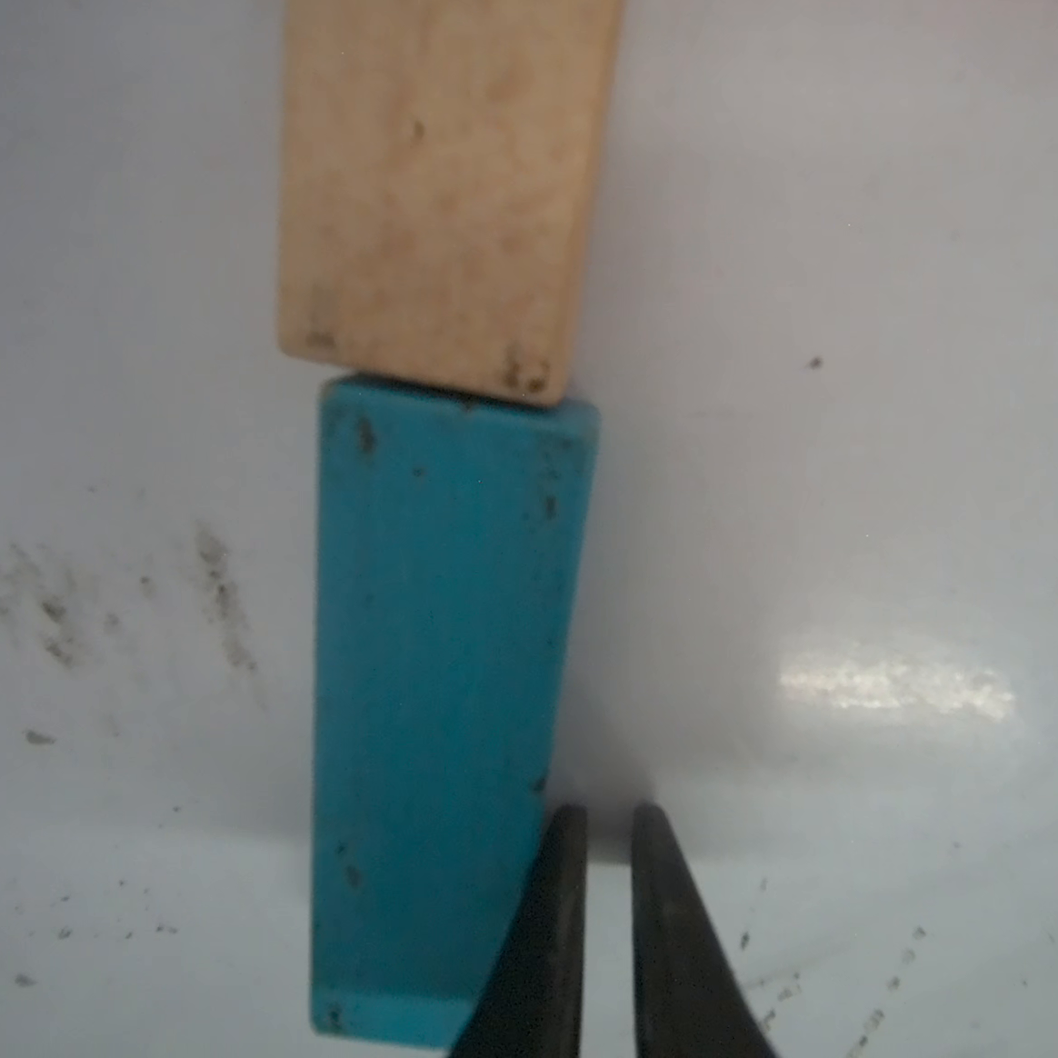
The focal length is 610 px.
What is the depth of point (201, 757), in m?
0.09
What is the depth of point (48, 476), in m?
0.08
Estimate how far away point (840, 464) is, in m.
0.08
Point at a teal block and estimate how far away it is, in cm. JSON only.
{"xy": [456, 480], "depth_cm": 6.6}
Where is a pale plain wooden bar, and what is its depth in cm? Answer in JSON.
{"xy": [444, 67], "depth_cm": 5.5}
